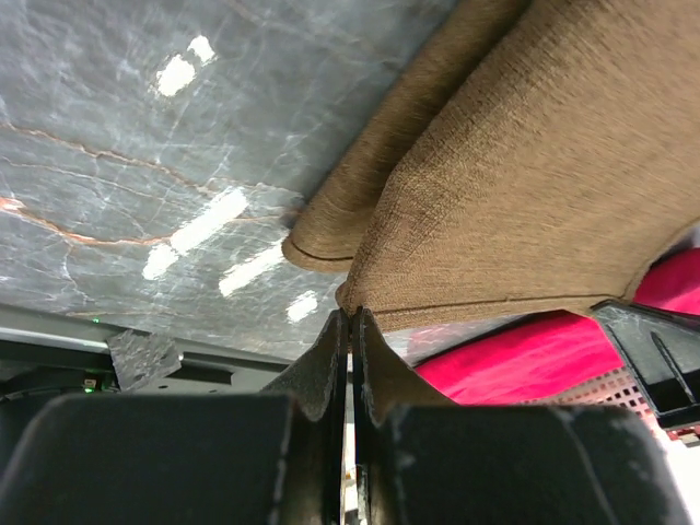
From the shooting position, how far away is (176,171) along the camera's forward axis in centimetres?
14.0

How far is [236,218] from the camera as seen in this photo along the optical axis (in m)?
0.167

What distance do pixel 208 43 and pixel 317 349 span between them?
8.1 cm

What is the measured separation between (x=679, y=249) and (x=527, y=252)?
0.616ft

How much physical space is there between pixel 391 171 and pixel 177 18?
2.89 inches

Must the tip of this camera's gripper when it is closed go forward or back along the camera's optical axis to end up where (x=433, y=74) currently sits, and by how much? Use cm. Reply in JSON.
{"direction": "back", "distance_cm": 2.8}

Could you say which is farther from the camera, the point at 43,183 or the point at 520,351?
the point at 520,351

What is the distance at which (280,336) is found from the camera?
278 mm

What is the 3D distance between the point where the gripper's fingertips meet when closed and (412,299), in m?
0.045

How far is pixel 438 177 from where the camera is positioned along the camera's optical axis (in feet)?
0.452

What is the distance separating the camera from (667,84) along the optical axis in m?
0.145

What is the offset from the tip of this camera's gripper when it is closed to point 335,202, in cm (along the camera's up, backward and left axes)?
(4.1, -0.7, 0.6)

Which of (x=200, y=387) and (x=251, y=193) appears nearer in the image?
(x=251, y=193)

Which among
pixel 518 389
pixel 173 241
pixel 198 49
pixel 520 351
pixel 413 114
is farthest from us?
pixel 518 389

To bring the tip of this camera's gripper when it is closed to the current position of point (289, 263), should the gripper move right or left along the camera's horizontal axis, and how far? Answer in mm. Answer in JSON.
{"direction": "left", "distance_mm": 30}

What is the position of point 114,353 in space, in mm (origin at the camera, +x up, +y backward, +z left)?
(-50, -238, 136)

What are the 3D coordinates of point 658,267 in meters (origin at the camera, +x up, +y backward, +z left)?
(-0.002, -0.315, -0.225)

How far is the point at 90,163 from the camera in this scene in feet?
0.424

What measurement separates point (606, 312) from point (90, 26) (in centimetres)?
30.1

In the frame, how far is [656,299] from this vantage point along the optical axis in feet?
1.036

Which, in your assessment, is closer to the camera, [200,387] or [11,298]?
[11,298]

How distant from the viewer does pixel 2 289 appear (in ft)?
0.563

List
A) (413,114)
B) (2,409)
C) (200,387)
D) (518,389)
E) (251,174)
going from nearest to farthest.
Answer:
(413,114)
(251,174)
(2,409)
(200,387)
(518,389)

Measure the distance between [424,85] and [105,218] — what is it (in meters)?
0.118

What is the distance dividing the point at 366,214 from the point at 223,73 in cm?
6.9

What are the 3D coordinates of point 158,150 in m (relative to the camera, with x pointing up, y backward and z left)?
(0.035, -0.131, 0.061)

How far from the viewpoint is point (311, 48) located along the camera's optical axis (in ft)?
0.375
